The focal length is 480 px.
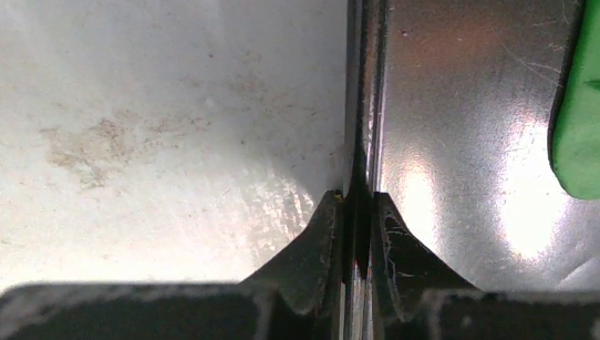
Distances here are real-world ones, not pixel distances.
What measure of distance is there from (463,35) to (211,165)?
0.078 m

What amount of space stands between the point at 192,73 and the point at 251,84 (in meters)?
0.015

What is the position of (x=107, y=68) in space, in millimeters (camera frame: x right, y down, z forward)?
(-44, -24, 116)

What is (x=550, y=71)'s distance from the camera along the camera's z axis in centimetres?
13.6

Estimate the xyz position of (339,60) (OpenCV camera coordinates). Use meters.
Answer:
(0.010, -0.029, 0.123)

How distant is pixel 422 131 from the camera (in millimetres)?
142

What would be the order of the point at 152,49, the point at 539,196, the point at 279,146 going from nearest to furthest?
the point at 152,49 < the point at 279,146 < the point at 539,196

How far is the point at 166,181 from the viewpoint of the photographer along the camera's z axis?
13.8 cm

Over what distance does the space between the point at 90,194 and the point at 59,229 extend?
0.015 meters

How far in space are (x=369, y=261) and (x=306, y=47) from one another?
0.064 meters

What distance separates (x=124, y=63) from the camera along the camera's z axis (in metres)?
0.116

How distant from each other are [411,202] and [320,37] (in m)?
0.069

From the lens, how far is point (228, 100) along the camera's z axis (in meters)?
0.126

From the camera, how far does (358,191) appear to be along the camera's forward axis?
0.136 meters

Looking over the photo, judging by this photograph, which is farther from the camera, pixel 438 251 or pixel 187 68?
pixel 438 251

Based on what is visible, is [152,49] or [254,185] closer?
[152,49]

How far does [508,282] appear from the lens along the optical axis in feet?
0.661

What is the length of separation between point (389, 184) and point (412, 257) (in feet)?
0.210

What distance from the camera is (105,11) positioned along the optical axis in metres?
0.108

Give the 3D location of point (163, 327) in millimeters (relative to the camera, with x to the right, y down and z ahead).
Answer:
(-9, 11, 35)

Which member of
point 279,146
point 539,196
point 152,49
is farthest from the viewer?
point 539,196

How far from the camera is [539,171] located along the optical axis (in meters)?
0.162

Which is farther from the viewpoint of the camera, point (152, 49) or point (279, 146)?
point (279, 146)
